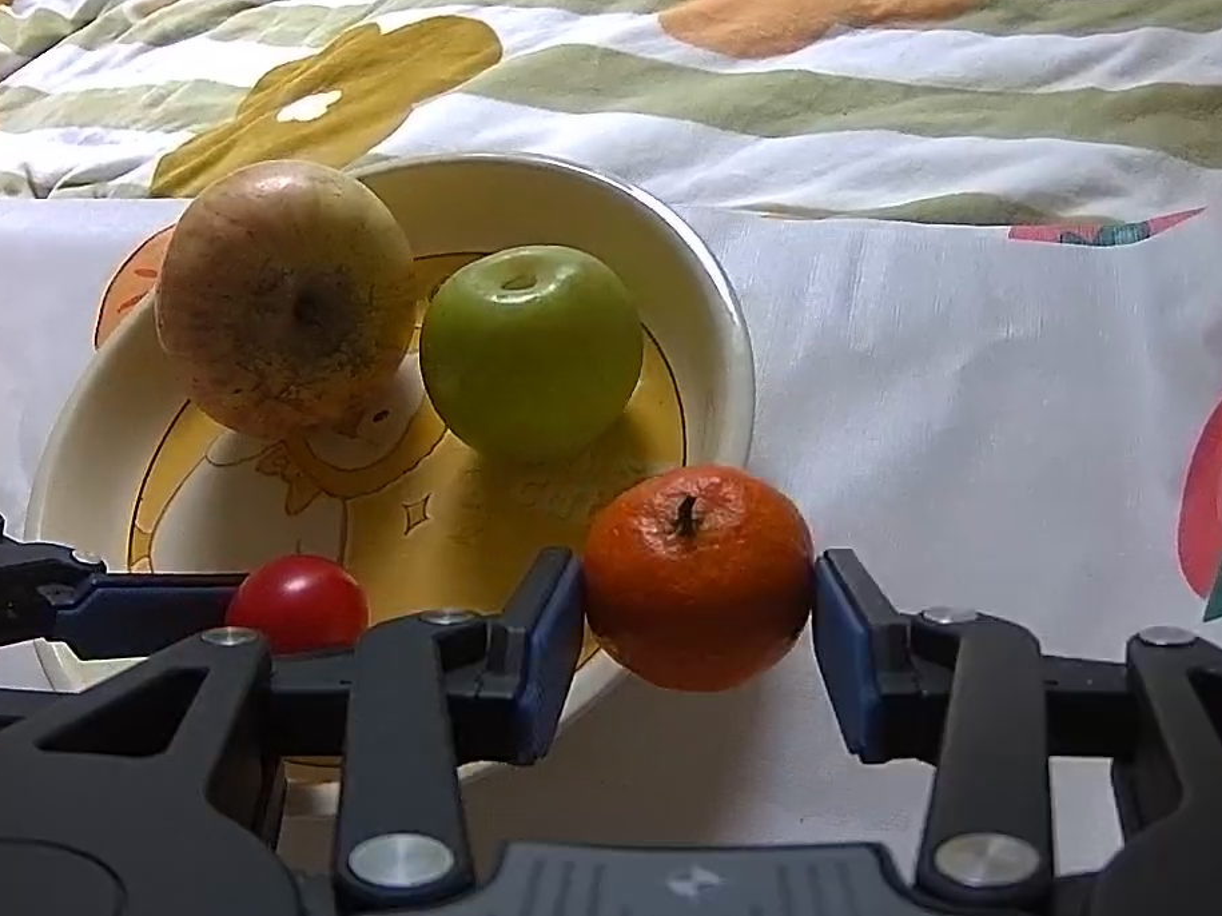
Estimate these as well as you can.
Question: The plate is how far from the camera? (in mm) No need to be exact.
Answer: 262

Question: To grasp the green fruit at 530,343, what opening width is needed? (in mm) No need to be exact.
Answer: 53

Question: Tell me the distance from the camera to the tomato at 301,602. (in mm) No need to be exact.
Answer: 191

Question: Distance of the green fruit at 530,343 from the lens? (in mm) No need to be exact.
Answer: 222

